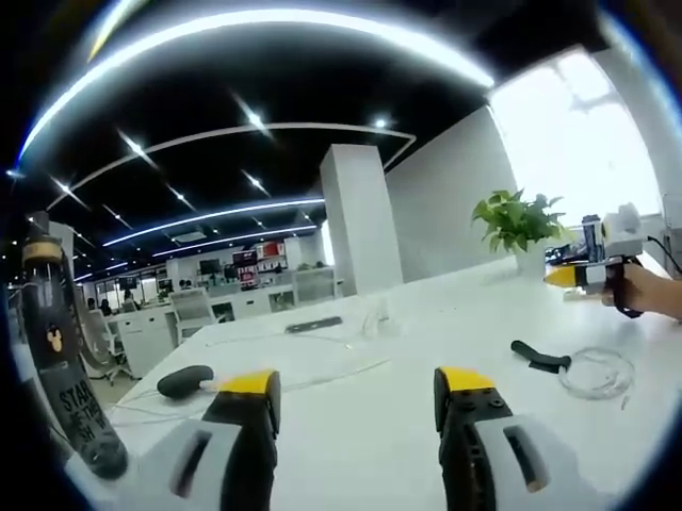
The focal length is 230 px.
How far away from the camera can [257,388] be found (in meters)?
0.09

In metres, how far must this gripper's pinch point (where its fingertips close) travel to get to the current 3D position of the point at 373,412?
0.11

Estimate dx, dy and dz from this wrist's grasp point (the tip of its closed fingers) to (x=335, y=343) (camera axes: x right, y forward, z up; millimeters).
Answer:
(-28, 266, -84)

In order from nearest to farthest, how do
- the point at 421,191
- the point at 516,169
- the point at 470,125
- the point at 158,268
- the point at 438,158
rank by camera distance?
the point at 516,169 → the point at 470,125 → the point at 438,158 → the point at 421,191 → the point at 158,268

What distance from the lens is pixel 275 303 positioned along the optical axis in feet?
6.58

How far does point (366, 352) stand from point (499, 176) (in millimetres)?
2496

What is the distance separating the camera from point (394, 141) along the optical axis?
299.1cm

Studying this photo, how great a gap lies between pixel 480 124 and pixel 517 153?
0.61 metres

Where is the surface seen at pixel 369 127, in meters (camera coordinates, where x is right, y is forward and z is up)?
(0.227, 2.582, 1.897)

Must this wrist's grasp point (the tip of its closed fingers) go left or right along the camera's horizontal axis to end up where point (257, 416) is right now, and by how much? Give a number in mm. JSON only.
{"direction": "left", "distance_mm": 33}

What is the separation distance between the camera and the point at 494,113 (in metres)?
1.69

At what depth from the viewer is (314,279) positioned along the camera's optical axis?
6.745 feet

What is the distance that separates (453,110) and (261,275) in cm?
468.5

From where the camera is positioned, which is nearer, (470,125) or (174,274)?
(470,125)

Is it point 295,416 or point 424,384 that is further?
point 424,384

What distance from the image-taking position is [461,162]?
2.29m

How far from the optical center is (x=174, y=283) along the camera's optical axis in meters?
4.14

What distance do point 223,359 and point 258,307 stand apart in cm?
172.3

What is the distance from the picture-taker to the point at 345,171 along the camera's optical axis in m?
2.71

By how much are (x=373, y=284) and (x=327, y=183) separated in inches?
60.61

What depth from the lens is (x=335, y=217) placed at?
2902mm

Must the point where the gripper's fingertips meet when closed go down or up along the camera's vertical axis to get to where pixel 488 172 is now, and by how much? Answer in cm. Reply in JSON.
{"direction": "up", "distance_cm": 112.2}

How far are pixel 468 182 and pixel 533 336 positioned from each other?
259.5cm

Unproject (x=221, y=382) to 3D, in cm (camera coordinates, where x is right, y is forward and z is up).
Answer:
(-18.8, 25.2, -16.3)

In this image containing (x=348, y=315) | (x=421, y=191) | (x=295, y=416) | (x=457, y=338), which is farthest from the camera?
(x=421, y=191)

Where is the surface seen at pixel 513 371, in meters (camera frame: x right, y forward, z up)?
(0.181, 0.186, -0.115)

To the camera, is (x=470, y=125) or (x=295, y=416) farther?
(x=470, y=125)
